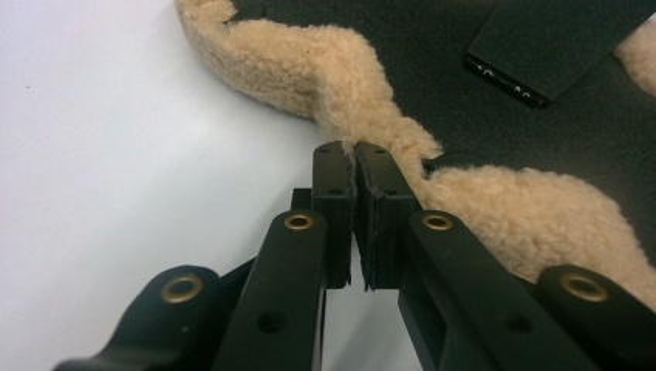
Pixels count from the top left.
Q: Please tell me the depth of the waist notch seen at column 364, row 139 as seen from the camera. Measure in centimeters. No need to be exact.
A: 11 cm.
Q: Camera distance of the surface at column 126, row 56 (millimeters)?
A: 152 mm.
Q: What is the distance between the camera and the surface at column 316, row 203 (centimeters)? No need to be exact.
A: 8 cm.
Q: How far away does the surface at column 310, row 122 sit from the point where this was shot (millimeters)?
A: 136 mm.
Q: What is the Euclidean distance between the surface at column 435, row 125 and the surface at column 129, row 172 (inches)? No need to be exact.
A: 4 in.
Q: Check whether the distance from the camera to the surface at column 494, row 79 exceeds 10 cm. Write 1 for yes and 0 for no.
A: 1
